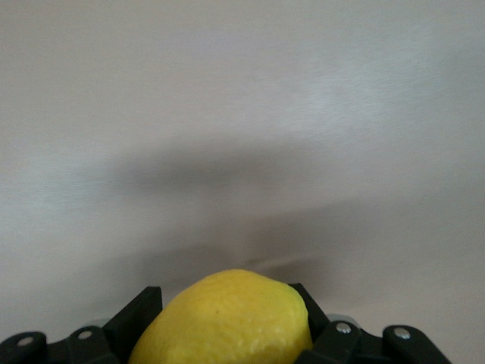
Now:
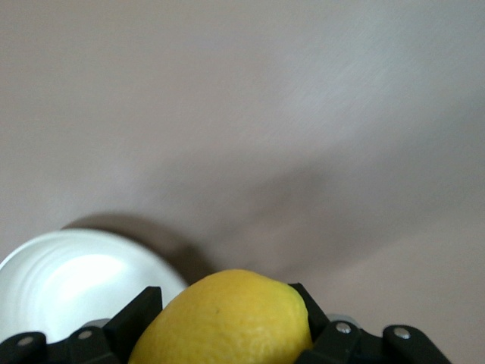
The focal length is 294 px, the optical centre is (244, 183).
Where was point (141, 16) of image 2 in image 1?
out of view
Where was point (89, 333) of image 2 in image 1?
on the gripper
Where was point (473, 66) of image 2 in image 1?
[219, 201]
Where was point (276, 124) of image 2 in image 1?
[26, 202]
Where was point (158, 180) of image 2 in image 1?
out of view
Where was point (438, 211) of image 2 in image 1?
hidden
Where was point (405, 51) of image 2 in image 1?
[158, 167]
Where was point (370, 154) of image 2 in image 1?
[112, 258]
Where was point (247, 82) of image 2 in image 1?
[2, 151]
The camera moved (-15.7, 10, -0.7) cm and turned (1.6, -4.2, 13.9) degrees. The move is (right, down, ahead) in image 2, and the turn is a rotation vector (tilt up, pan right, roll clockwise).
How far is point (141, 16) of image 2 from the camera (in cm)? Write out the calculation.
Match in image 1: out of view, so can't triangulate
Depth by eye ~ 22.6 cm
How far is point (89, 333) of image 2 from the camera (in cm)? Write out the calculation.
Match in image 1: it moves with the camera, so can't triangulate
Depth by eye ~ 10.5 cm
